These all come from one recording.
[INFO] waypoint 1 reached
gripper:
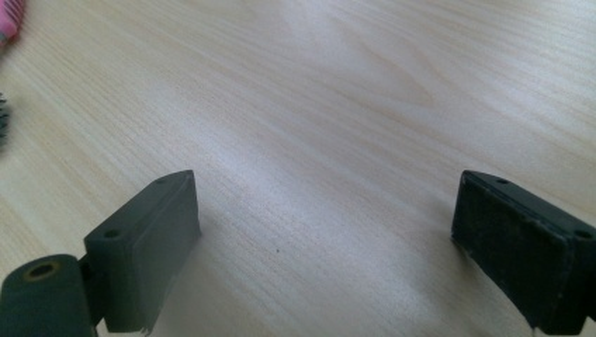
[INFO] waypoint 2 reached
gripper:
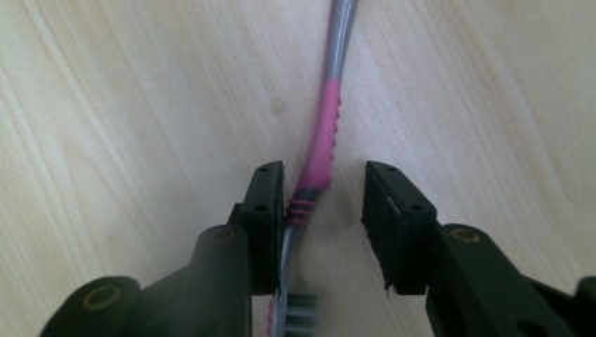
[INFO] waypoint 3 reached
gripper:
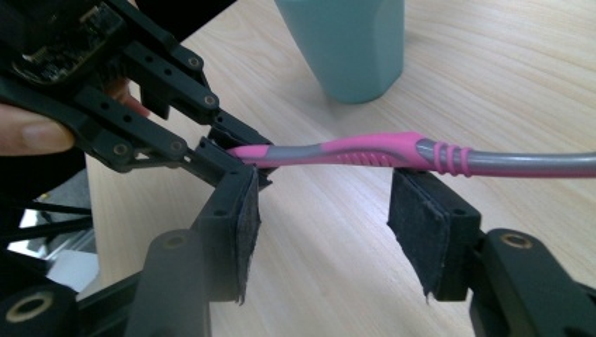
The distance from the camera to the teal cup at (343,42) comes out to 20.0 centimeters.
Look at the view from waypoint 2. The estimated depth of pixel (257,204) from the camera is 7.2 centimeters.
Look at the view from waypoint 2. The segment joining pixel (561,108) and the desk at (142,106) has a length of 15.4 centimeters.
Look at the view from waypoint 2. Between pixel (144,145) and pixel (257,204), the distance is 6.9 centimeters.
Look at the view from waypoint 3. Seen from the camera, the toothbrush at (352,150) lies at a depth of 10.4 centimeters.
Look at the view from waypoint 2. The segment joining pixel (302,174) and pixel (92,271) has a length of 9.6 centimeters.
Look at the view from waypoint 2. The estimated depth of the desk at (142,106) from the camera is 11.6 centimeters.
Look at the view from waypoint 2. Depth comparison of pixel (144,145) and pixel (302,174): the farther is pixel (144,145).
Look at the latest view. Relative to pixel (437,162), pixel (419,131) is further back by 13.3 centimeters.
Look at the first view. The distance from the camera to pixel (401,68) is 13.6 centimeters.
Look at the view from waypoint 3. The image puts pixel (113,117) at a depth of 13.0 centimeters.
